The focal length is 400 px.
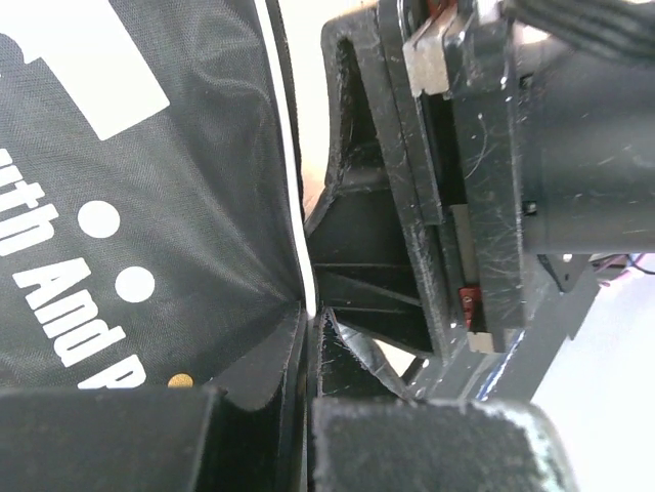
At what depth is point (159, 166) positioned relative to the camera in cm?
13.5

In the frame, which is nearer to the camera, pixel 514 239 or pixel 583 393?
pixel 514 239

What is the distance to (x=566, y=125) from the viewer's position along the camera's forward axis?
0.268ft

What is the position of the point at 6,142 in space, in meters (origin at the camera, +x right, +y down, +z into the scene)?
(-0.098, -0.032, 0.118)

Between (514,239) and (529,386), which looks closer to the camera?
(514,239)

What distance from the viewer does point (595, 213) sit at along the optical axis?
0.286 ft

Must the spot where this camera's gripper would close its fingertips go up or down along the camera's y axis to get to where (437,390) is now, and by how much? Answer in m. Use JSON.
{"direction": "down", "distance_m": 0.070}

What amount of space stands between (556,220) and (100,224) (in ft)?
0.436

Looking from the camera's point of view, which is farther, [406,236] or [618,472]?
[618,472]

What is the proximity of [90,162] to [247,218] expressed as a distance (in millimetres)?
53

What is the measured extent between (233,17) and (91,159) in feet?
0.223

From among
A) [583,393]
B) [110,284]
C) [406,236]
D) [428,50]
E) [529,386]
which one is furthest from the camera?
[583,393]

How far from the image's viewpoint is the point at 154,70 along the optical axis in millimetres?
132

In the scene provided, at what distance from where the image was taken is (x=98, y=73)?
0.414ft

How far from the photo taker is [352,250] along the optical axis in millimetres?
134

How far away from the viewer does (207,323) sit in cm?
14.6

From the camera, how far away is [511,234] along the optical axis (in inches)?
3.42

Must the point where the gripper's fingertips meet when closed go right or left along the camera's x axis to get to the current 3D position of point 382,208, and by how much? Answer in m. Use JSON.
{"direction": "right", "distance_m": 0.022}

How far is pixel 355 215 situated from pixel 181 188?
0.204 ft

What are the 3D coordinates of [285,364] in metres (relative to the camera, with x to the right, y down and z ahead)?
(-0.011, 0.026, 0.090)

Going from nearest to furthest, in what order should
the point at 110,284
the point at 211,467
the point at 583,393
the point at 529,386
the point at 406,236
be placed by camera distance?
the point at 211,467 → the point at 406,236 → the point at 110,284 → the point at 529,386 → the point at 583,393

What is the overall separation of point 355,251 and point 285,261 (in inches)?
1.19

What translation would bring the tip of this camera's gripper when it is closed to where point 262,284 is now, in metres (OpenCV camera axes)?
(-0.019, -0.011, 0.001)

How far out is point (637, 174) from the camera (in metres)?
0.079

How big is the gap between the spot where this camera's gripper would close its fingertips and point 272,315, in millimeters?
15

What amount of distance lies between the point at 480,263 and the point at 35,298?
0.427ft

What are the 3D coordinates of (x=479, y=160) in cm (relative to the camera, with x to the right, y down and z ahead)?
(2.9, -1.8, 7.9)
